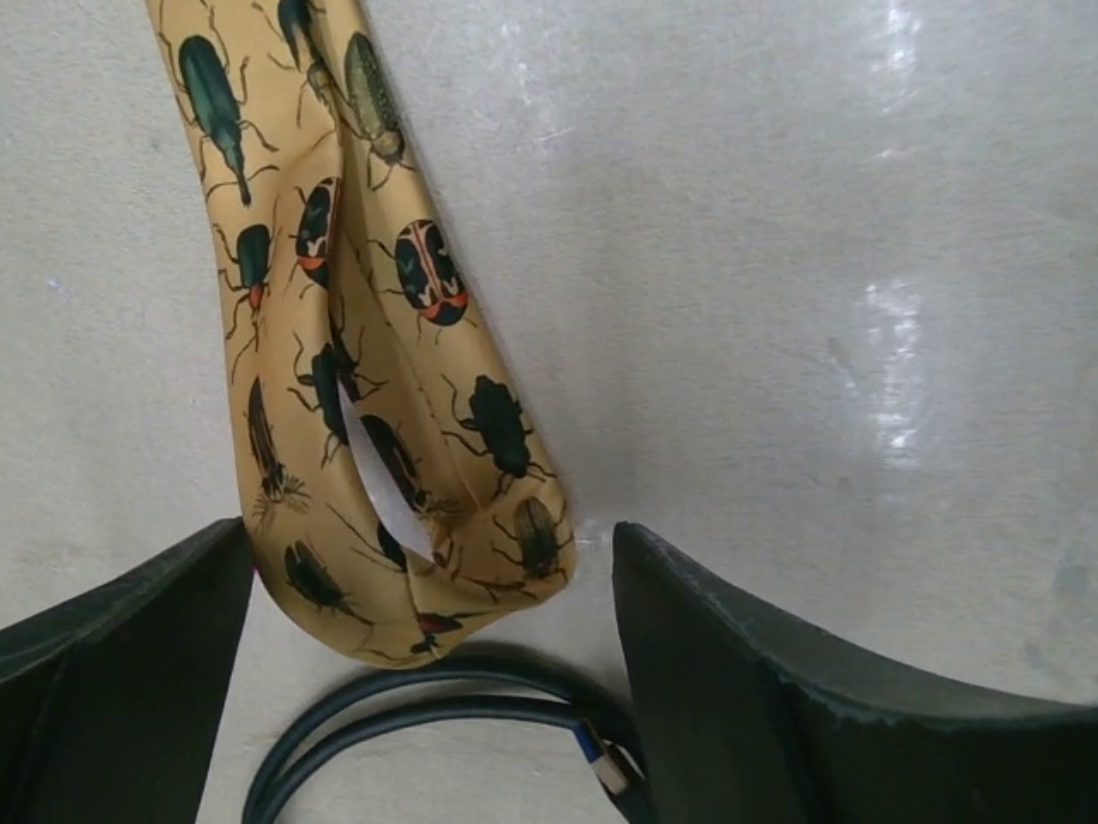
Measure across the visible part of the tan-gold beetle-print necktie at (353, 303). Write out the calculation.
True size ≈ 5.0 cm
Endpoints: (226, 357), (455, 260)
Size in the image = √((455 - 226)² + (357 - 260)²) = 249 px
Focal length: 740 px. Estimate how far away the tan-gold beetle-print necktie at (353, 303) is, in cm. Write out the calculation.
Depth = focal length · true size / size in the image = 740 · 5.0 / 249 = 14.9 cm
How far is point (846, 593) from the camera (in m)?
0.164
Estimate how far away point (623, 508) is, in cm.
16.7
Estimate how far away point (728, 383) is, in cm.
15.4
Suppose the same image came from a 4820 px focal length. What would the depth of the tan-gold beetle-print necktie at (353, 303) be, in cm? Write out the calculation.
Depth = focal length · true size / size in the image = 4820 · 5.0 / 249 = 96.8 cm
